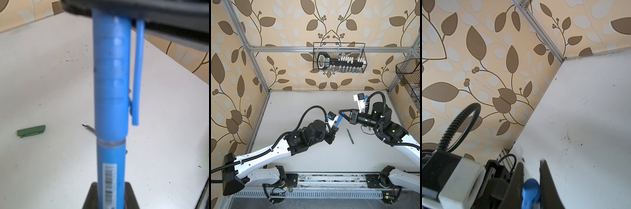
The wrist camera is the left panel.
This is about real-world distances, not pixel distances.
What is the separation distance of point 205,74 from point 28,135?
632 mm

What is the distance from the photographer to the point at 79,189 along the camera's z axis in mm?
332

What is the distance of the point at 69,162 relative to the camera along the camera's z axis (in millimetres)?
357

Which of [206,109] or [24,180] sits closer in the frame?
[24,180]

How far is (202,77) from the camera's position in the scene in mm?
622

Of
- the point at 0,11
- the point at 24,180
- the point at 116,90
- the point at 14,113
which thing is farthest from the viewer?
the point at 0,11

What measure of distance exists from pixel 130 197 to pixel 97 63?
0.062 meters

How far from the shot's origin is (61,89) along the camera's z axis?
0.454 m

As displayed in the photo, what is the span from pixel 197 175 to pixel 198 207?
64 millimetres

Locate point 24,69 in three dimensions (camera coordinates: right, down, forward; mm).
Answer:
(-226, -94, 472)

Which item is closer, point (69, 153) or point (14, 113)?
point (69, 153)

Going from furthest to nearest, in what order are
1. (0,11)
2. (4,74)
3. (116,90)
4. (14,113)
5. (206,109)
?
(0,11) > (206,109) > (4,74) > (14,113) > (116,90)

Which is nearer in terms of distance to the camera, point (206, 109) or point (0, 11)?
point (206, 109)

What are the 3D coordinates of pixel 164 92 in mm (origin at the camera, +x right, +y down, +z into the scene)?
(191, -36, 504)

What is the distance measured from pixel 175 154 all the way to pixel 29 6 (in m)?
0.651

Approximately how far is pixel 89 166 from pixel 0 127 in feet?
0.709

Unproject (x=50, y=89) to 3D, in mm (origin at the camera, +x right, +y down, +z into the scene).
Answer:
(-145, -39, 449)

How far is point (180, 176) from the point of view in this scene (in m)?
0.373

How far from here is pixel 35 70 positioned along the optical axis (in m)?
0.475

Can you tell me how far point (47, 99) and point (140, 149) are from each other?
0.867 feet

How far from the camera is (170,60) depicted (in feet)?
1.943

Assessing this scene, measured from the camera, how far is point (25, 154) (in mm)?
353

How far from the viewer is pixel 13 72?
18.08 inches
